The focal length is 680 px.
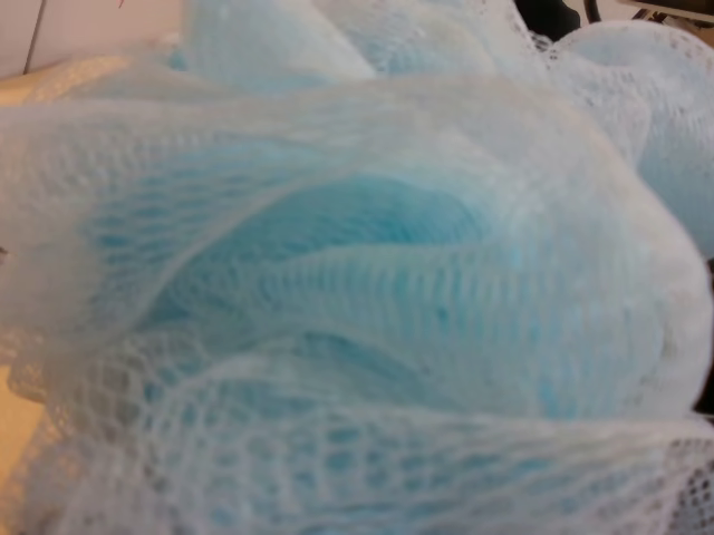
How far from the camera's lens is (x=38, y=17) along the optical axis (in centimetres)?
54.7

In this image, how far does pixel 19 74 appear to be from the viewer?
0.57 meters

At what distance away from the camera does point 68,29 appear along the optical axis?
57.7cm

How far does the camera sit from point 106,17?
0.60 metres
